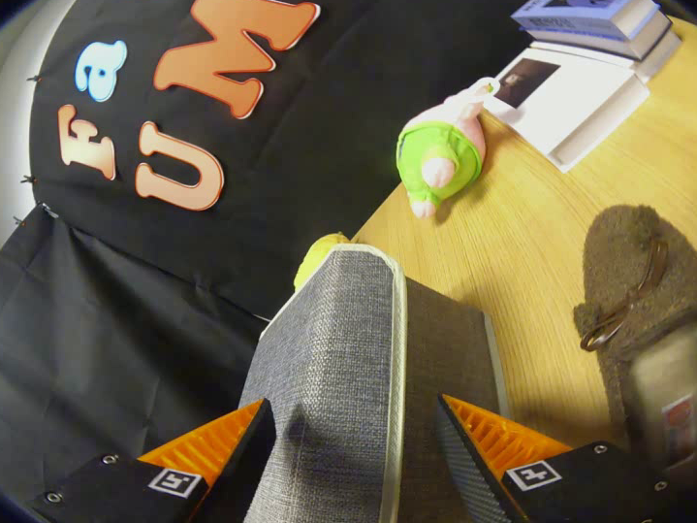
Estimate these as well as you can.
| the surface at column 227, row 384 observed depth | 35in |
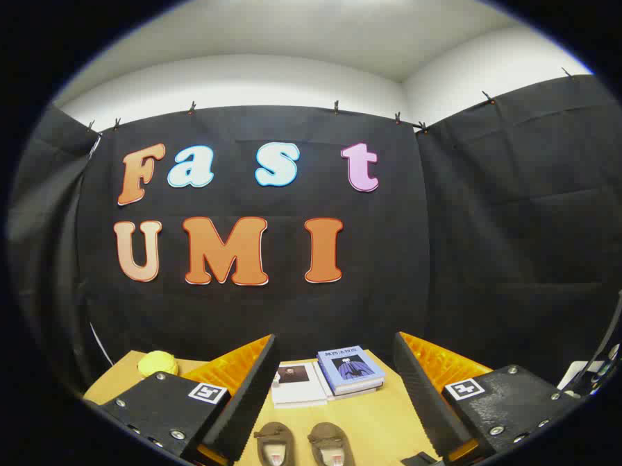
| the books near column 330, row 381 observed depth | 20in |
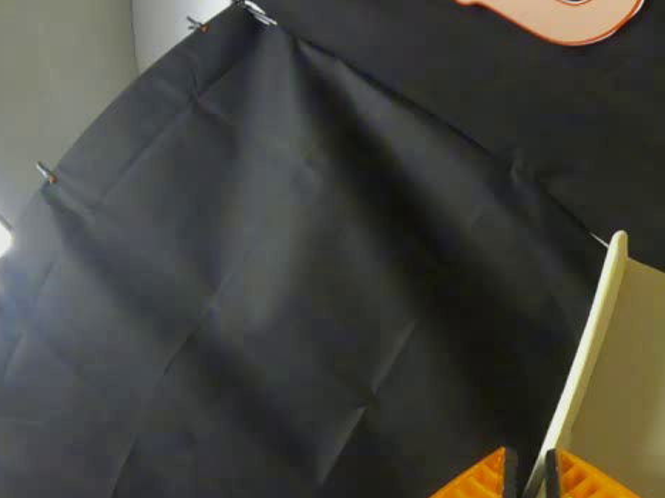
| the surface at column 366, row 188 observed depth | 35in |
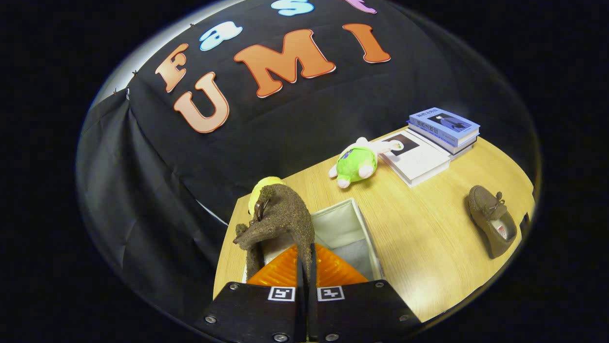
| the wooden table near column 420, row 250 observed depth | 9in |
